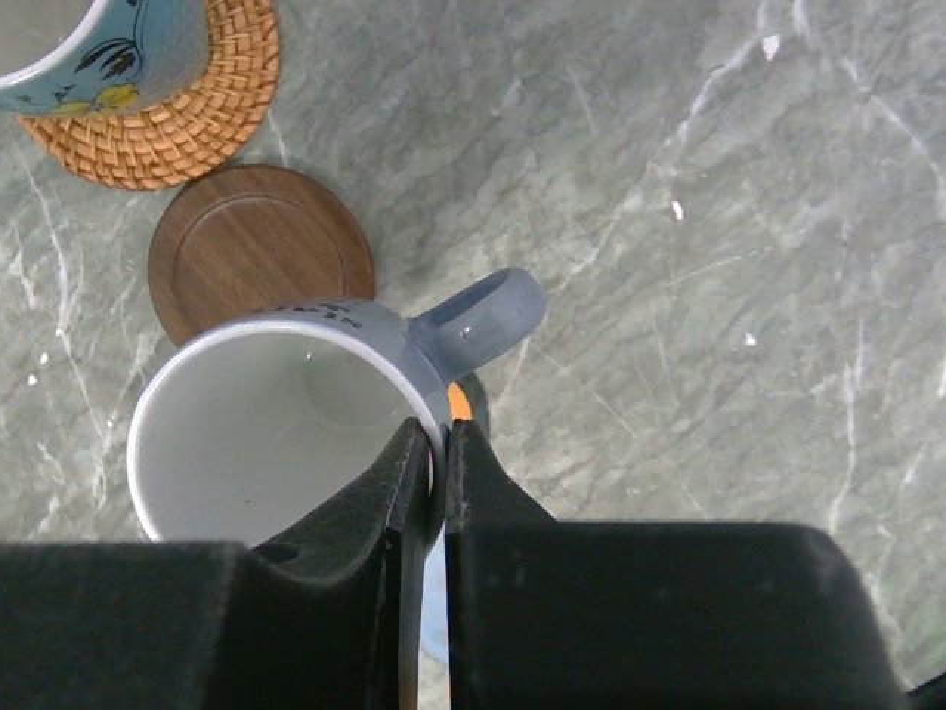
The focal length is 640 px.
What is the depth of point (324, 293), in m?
0.26
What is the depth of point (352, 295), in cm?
26.2
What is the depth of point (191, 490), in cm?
15.2
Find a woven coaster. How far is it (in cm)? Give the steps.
Location: (150, 148)
Endpoints: (71, 172), (278, 41)
Size in the image = sqrt((278 - 71)**2 + (172 - 41)**2) = 245 px
Physical size ~ 9.5 cm
Depth = focal length * physical size / size in the image = 640 * 9.5 / 245 = 24.8 cm
